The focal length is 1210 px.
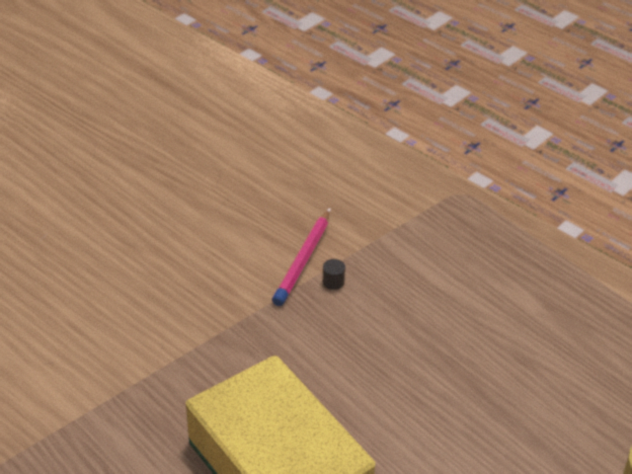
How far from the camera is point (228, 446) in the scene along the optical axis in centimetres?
66.7

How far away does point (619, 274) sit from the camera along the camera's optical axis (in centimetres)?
83.4

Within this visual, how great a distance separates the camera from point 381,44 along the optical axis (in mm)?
2441

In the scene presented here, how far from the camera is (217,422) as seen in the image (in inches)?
26.76

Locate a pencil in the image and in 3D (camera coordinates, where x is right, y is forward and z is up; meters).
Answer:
[300,260], at (-0.010, 0.824, -0.016)

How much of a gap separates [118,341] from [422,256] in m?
0.217

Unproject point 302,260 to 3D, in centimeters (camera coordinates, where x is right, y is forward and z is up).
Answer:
(-0.9, 82.4, -1.6)

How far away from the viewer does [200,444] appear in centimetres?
69.7

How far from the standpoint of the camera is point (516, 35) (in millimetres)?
2478

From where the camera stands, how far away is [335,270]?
31.80 inches

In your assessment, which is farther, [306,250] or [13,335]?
[306,250]

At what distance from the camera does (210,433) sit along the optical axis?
676 millimetres

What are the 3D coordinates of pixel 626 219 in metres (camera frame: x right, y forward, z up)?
(0.529, 2.058, 0.029)

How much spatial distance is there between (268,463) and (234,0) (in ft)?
6.566

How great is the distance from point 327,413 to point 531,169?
1.531 meters

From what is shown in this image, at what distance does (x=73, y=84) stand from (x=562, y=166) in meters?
1.337

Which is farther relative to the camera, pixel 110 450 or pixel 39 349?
pixel 39 349

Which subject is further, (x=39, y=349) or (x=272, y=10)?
(x=272, y=10)
